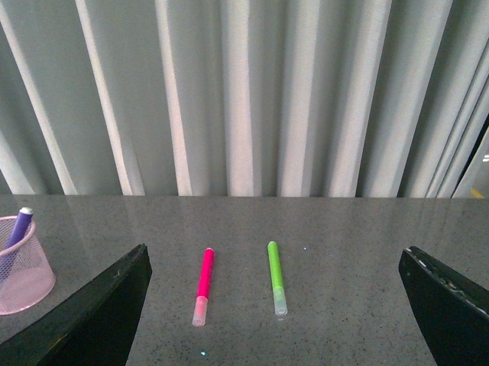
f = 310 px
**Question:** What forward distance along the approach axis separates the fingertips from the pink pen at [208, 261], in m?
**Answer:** 0.272 meters

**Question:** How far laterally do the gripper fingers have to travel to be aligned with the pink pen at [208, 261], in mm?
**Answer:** Left by 65 millimeters

